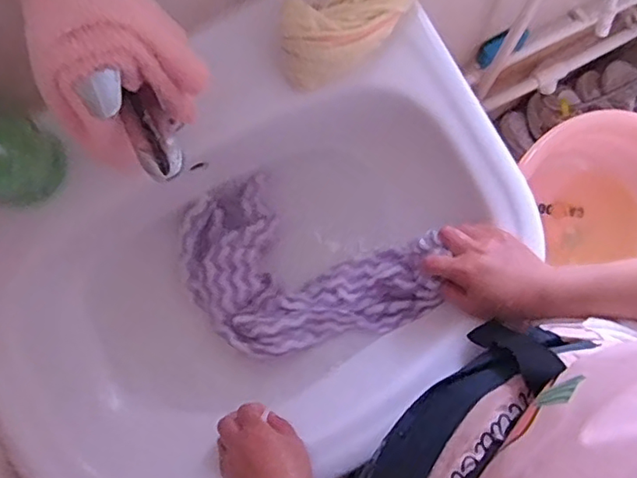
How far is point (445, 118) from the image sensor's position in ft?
1.932

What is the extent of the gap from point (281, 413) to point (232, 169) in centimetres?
28.3

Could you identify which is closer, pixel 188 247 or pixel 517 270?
pixel 517 270

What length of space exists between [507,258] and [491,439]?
0.218 metres

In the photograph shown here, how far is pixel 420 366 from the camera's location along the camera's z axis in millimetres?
572

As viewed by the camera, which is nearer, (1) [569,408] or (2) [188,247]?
(1) [569,408]

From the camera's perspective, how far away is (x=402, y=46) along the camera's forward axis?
59.0cm

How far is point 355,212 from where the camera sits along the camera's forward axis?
2.187 ft

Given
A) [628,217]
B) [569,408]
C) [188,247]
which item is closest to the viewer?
[569,408]

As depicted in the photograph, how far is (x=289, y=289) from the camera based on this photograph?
66.9 cm

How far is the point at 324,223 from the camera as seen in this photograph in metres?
0.672

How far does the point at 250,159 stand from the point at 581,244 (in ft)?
2.302

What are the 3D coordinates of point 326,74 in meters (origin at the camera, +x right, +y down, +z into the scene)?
(0.009, -0.161, 0.566)

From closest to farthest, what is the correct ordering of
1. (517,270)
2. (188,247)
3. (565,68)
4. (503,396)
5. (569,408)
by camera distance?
(569,408) < (503,396) < (517,270) < (188,247) < (565,68)

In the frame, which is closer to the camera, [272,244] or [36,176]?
[36,176]

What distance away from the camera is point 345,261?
0.668 metres

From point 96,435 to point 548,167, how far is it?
81.9 centimetres

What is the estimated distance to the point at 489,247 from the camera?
54.1 centimetres

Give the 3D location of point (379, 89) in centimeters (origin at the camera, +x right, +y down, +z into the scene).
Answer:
(6.4, -15.5, 59.8)

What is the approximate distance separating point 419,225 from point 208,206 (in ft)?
0.812

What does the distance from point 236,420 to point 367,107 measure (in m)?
0.350

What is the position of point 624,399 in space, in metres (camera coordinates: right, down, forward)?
(0.132, 0.069, 0.237)

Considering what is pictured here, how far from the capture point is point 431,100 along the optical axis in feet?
1.935
